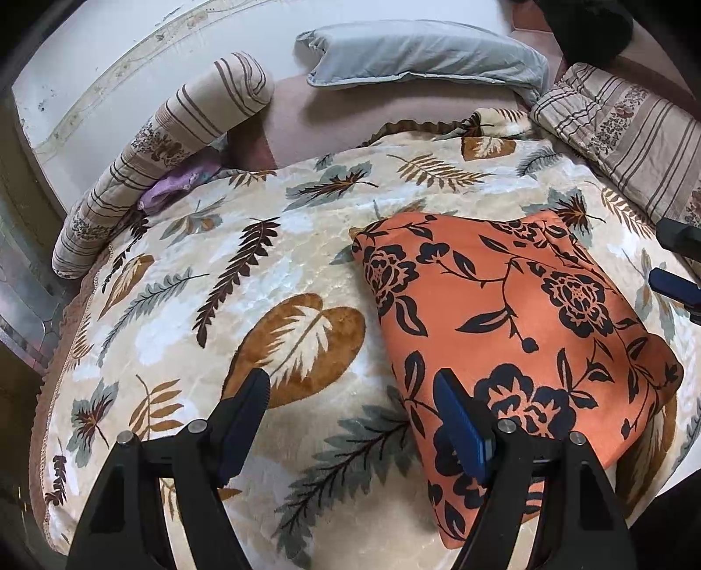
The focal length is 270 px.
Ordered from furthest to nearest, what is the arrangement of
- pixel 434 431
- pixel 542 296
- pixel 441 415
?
1. pixel 542 296
2. pixel 434 431
3. pixel 441 415

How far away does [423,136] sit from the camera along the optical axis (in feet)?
1.495

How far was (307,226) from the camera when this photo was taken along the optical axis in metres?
0.347

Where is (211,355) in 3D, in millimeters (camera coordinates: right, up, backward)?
(-142, -56, -248)

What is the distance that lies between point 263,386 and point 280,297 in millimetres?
183

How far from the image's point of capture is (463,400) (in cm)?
8.6

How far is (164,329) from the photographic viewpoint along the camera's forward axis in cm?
28.3

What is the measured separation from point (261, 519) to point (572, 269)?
12.58 inches

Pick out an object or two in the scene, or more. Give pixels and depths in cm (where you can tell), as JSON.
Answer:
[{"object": "purple cloth", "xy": [179, 185], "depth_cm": 44.2}, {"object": "grey pillow", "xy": [425, 57]}, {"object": "striped quilt", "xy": [627, 132]}, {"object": "leaf-patterned blanket", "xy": [219, 307], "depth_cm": 28.9}, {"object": "striped bolster", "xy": [167, 145], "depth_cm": 34.7}]

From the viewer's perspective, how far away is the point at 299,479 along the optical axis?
16.1 cm

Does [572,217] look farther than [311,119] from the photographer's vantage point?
No

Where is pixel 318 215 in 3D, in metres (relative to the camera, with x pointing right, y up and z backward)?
(-0.042, 0.117, -0.355)

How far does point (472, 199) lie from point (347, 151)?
0.936ft

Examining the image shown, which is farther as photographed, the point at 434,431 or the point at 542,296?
the point at 542,296

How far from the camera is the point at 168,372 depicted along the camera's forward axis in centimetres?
24.1

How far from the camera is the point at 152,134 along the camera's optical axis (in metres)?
0.308

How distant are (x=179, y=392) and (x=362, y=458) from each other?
0.193 metres

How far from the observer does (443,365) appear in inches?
5.57
